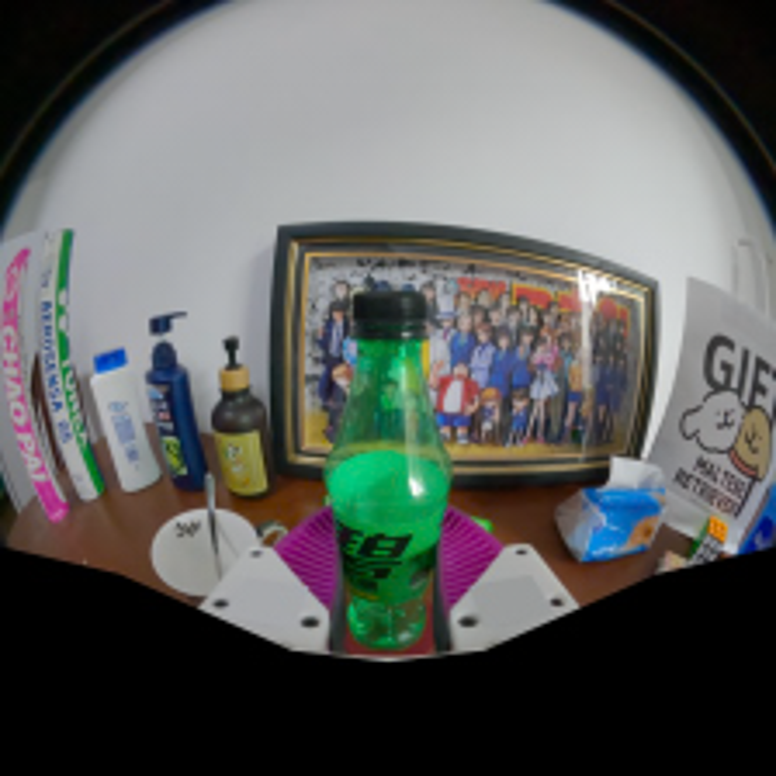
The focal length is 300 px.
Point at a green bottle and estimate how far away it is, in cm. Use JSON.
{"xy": [386, 476], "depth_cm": 9.5}
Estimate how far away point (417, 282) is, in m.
0.382
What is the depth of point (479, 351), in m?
0.386
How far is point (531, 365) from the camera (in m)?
0.385
